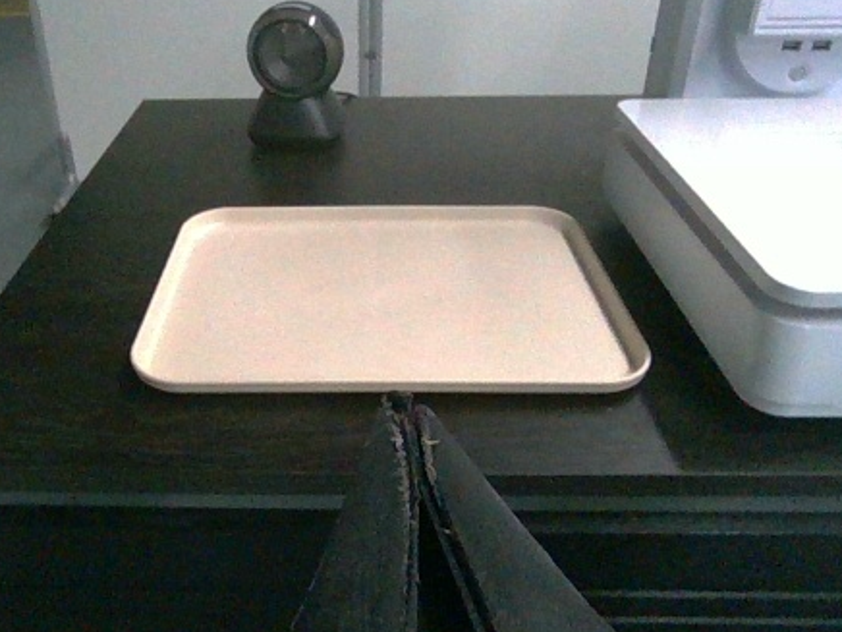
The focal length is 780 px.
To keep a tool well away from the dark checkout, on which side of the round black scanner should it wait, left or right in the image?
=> right
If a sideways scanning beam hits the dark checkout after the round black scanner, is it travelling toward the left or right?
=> left
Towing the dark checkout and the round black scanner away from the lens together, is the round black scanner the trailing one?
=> no
